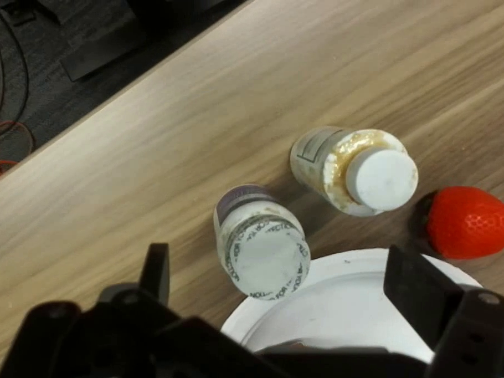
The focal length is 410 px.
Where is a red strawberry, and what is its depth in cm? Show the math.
Position in the image: (472, 222)
Endpoints: (473, 187), (473, 259)
Span in pixels = 259 - 187 = 72 px
Real span: about 4.2 cm
Depth = focal length * real span / span in pixels = 410 * 4.2 / 72 = 23.9 cm
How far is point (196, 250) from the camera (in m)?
0.278
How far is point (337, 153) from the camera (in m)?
0.189
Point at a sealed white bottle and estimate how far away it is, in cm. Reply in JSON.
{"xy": [262, 240], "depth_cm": 18.9}
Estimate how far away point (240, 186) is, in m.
0.262
